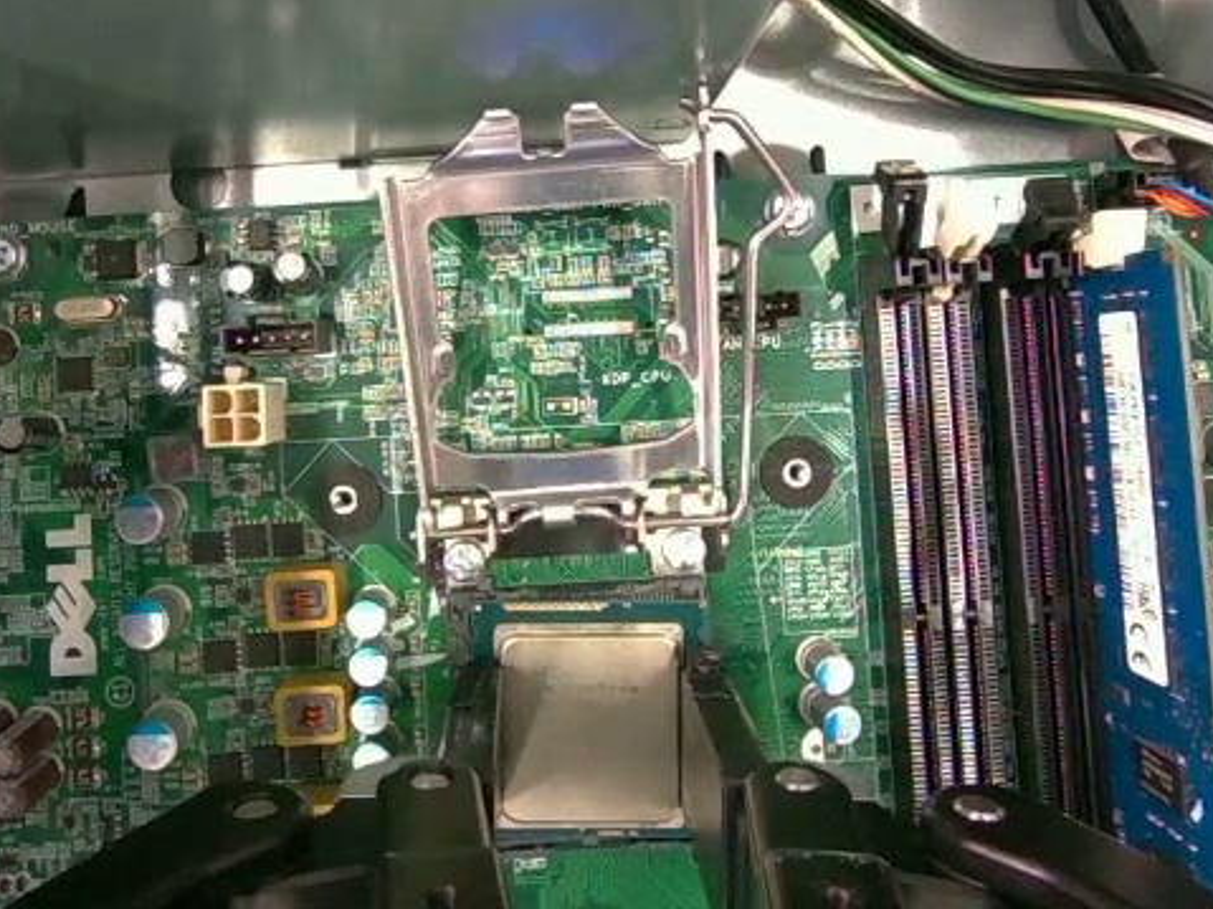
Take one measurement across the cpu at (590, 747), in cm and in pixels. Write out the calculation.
True size: about 3.3 cm
Endpoints: (590, 624), (590, 831)
Size in pixels = 831 - 624 = 207 px
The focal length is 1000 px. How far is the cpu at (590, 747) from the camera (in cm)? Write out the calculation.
Depth = focal length * true size / size in pixels = 1000 * 3.3 / 207 = 15.9 cm
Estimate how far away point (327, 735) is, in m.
0.158
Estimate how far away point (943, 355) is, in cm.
16.5
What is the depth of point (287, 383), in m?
0.169
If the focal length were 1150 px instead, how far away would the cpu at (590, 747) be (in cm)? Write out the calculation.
Depth = focal length * true size / size in pixels = 1150 * 3.3 / 207 = 18.3 cm
